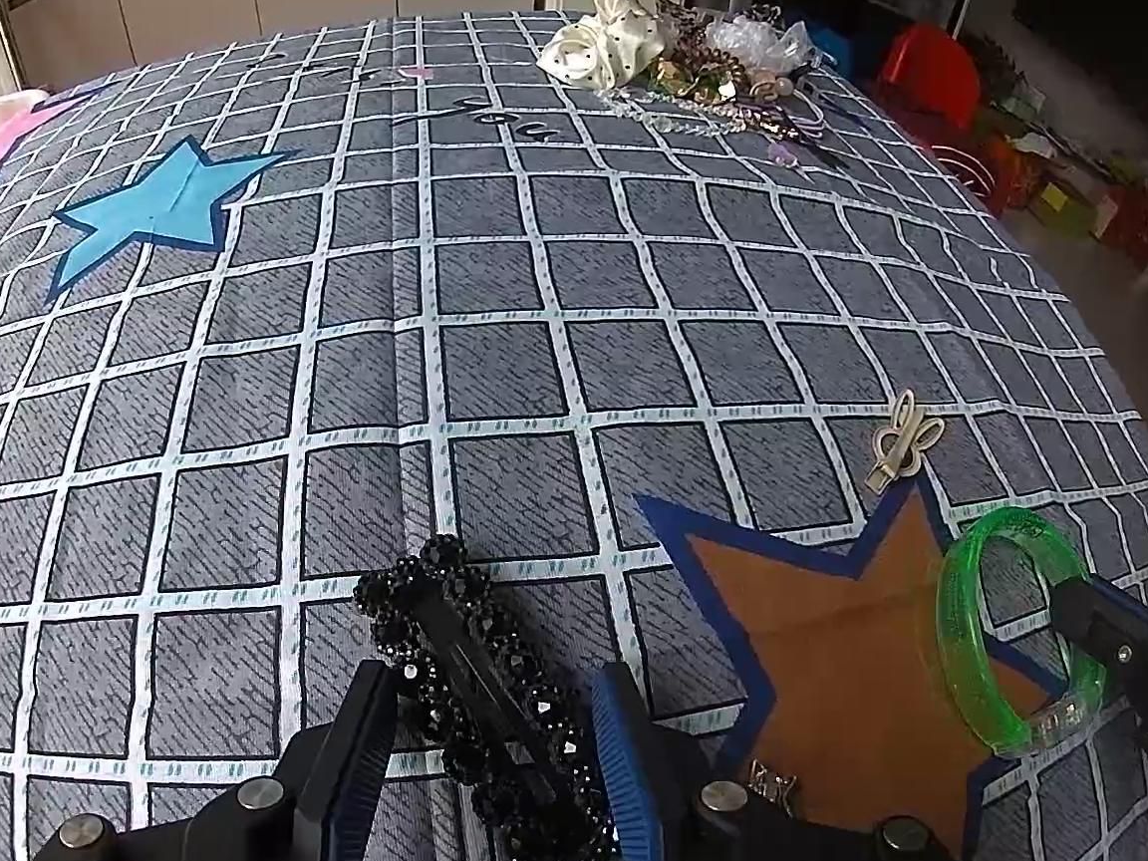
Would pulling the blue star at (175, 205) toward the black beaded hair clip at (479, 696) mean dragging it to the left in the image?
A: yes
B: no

B

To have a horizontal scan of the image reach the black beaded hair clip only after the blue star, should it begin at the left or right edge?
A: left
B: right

A

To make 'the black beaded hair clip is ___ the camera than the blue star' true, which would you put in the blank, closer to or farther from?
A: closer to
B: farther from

A

